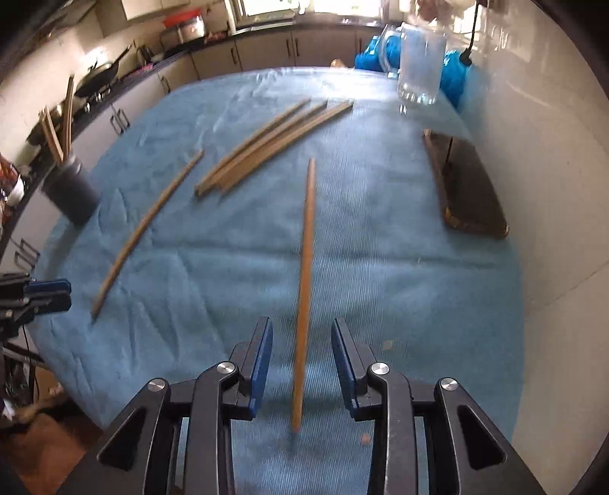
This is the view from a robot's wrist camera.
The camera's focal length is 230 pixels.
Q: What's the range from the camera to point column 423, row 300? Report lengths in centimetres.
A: 15.5 centimetres
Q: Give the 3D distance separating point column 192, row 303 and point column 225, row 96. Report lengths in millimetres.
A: 421 millimetres
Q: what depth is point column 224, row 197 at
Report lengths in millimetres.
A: 222 millimetres
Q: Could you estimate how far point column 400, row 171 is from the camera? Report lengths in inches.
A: 8.6 inches
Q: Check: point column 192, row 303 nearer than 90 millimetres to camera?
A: no
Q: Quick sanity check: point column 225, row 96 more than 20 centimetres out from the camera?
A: yes
